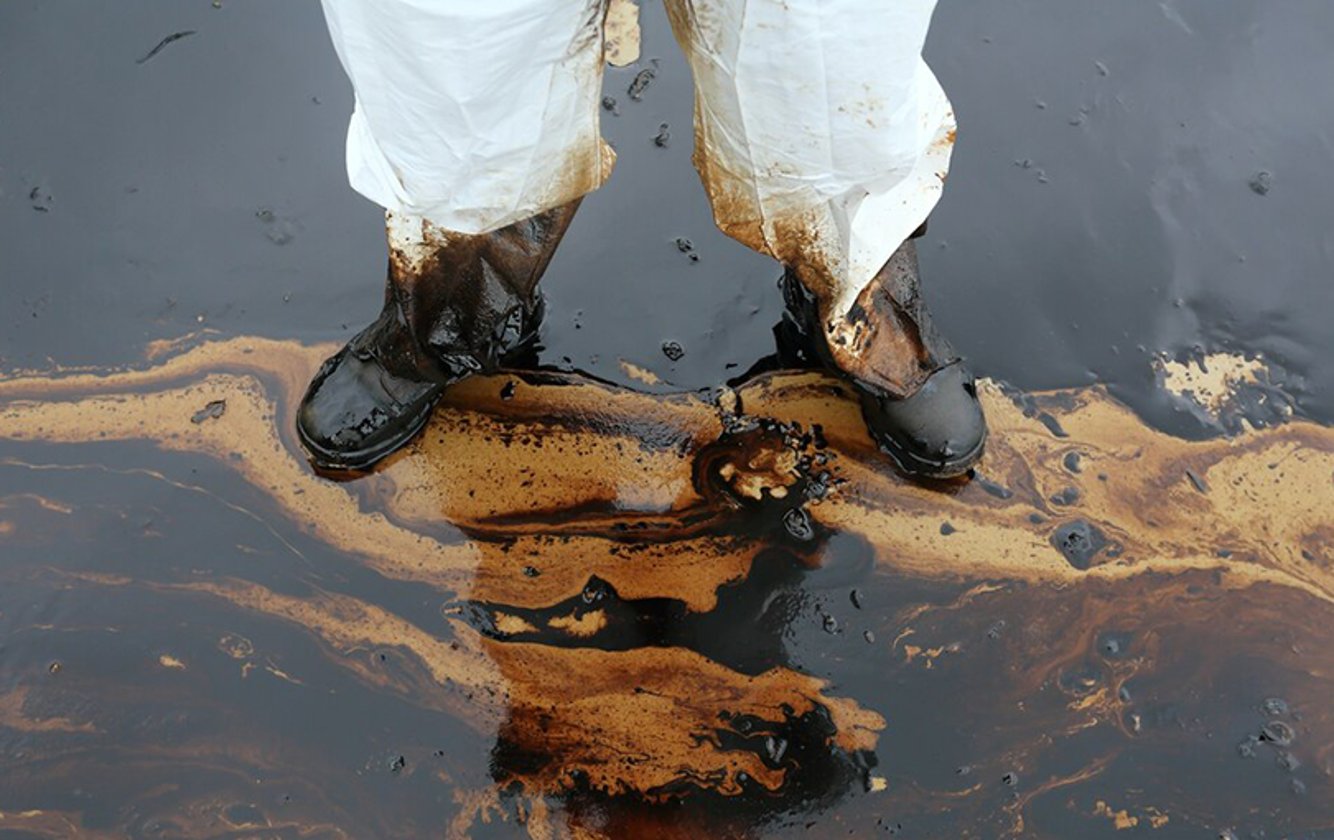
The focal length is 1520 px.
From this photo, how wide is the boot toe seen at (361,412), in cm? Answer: 10.9 centimeters
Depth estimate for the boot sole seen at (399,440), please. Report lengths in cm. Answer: 112.3 centimeters
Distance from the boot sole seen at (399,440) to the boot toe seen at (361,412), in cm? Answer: 3.8 centimeters
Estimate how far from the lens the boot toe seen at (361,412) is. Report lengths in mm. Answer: 1102 millimeters
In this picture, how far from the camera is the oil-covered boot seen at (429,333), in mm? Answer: 1072 millimeters
